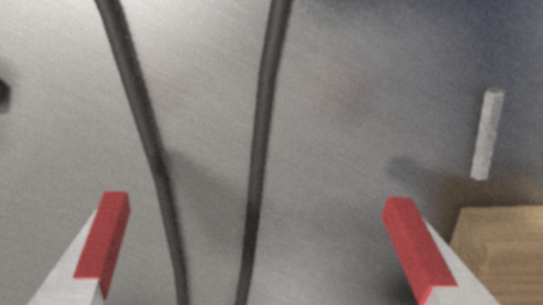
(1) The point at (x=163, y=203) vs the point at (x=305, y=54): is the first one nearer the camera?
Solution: No
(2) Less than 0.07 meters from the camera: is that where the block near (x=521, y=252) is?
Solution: No
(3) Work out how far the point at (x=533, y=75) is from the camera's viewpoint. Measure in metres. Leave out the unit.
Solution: 0.136
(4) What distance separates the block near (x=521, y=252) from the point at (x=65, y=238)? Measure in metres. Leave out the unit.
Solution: 0.170
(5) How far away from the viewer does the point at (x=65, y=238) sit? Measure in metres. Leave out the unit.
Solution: 0.165
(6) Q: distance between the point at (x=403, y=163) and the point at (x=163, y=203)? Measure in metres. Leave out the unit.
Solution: 0.088
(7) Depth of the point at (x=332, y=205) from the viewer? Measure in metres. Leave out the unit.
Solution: 0.162
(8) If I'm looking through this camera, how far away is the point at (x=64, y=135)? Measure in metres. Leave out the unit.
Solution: 0.137
